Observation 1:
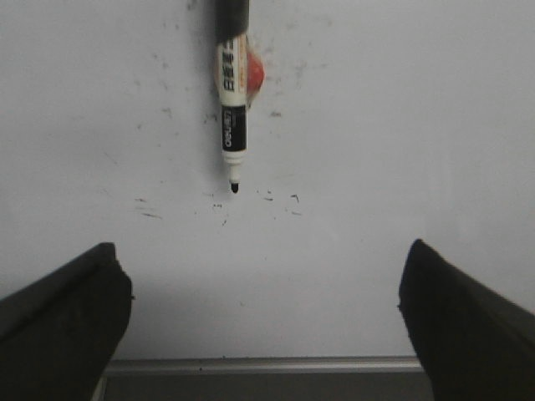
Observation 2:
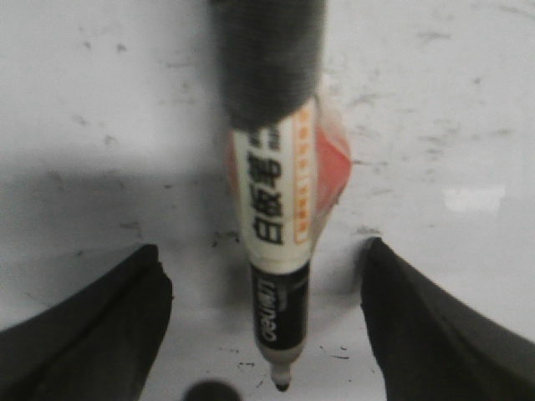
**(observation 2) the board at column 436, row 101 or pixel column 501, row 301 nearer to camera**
The board at column 436, row 101

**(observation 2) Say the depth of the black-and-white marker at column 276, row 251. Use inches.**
About 3.4in

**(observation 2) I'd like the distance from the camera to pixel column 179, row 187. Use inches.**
About 4.4in

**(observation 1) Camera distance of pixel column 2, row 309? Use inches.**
About 2.6in

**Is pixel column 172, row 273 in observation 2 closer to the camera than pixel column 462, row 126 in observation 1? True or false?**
True

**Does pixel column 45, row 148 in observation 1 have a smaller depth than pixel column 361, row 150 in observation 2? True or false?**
False

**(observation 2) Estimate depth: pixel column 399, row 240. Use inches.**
About 4.8in

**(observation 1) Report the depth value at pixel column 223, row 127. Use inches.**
About 9.4in

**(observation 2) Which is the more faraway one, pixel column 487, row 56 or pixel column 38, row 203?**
Pixel column 38, row 203

